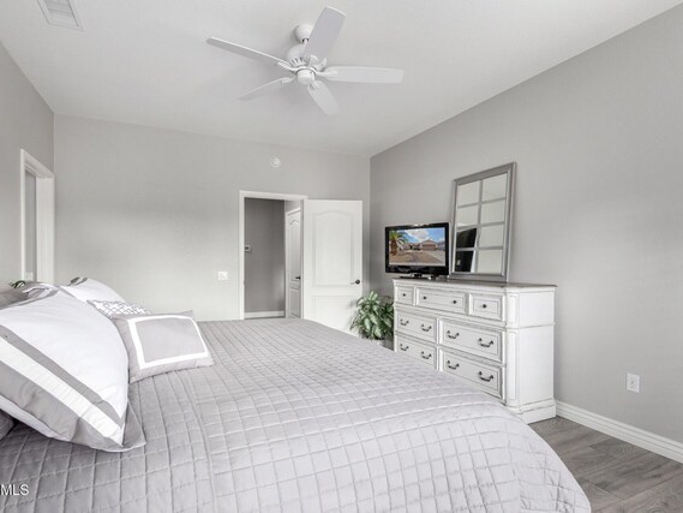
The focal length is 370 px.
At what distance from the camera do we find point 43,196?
348cm

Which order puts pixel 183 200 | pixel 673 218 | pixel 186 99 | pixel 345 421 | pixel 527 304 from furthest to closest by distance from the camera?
1. pixel 183 200
2. pixel 186 99
3. pixel 527 304
4. pixel 673 218
5. pixel 345 421

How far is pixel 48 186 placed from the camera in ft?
11.5

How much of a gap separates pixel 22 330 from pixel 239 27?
7.12 feet

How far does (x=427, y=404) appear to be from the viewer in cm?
122

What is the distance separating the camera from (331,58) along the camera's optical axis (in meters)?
2.66

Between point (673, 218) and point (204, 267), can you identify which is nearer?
point (673, 218)

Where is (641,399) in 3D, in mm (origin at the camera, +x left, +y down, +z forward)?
(-1884, 899, 2398)

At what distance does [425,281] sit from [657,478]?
6.42 feet

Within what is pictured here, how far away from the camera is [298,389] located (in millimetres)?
1232

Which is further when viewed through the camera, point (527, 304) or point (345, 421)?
point (527, 304)

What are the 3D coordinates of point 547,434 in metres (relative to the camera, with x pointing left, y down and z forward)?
(-1.39, 1.20, 2.55)

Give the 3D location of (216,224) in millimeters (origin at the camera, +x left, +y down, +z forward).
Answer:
(1479, -383, 4297)

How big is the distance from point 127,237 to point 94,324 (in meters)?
3.22

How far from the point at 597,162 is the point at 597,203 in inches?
11.2

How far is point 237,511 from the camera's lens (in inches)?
33.9

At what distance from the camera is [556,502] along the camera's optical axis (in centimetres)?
122

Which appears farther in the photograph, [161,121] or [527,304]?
[161,121]

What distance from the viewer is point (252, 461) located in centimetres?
93

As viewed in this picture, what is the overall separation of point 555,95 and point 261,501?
3.27 metres

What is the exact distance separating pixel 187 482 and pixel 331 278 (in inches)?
154

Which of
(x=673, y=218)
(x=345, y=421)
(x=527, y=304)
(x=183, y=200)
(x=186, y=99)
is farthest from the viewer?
(x=183, y=200)

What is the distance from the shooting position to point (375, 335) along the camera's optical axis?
4.52m
